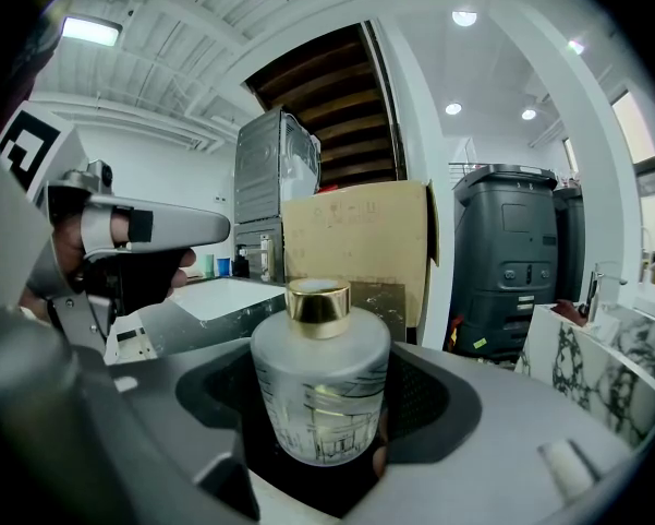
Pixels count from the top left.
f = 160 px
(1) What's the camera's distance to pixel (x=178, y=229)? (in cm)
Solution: about 8.7 cm
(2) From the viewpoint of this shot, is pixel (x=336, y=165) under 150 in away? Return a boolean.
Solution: true
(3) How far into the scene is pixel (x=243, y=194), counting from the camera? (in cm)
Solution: about 106.1 cm
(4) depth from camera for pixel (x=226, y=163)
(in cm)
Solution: about 226.7 cm
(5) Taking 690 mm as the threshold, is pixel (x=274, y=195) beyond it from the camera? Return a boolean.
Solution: true
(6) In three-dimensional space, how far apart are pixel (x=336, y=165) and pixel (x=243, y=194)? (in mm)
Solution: about 1460 mm
